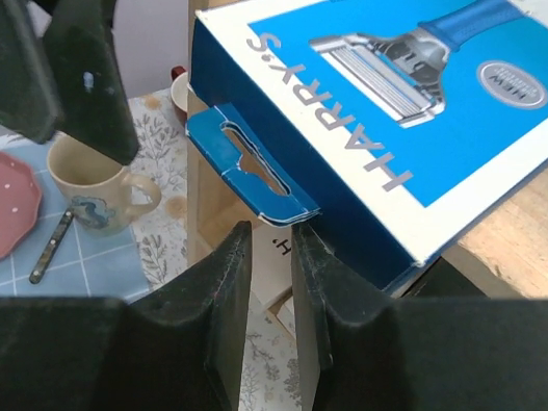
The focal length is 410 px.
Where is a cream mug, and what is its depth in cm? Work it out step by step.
Position in the image: (102, 201)
Edges: (48, 167), (140, 216)
Span in pixels = √((140 − 48)² + (216 − 167)²) = 104 px
True span ≈ 13.6 cm
Depth = focal length × true span ÷ span in pixels = 410 × 13.6 ÷ 104 = 53.6 cm
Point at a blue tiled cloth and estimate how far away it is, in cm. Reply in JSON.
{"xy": [90, 265], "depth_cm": 54.6}
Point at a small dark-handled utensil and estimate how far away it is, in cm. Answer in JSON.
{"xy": [51, 248], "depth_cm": 54.4}
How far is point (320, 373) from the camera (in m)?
0.067
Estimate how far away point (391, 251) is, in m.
0.124
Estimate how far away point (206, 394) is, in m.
0.066
